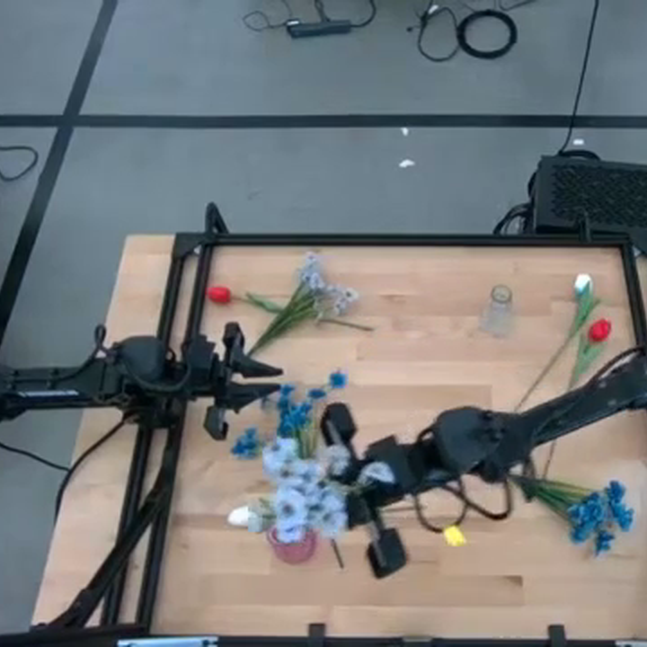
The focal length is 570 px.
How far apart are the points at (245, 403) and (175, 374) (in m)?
0.111
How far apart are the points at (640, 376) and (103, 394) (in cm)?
74.5
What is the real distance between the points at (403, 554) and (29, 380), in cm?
65.9
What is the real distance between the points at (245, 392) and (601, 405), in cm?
50.5
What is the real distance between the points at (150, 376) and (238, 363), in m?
0.126
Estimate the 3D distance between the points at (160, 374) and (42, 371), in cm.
21.0
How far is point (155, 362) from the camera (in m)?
0.798
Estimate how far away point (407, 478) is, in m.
0.554
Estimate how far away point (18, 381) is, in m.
0.866
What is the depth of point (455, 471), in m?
0.607
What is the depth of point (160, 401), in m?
0.925
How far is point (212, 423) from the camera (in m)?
0.811
